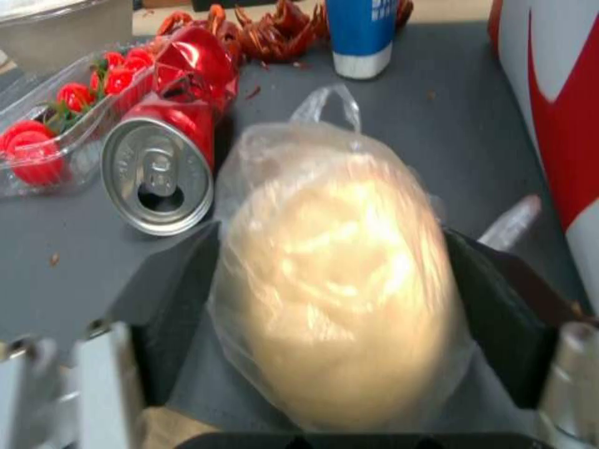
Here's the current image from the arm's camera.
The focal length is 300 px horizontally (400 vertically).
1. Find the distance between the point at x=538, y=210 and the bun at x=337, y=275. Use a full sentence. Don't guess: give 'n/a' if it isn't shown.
The bun at x=337, y=275 lies at a distance from the point at x=538, y=210 of about 12.0 cm.
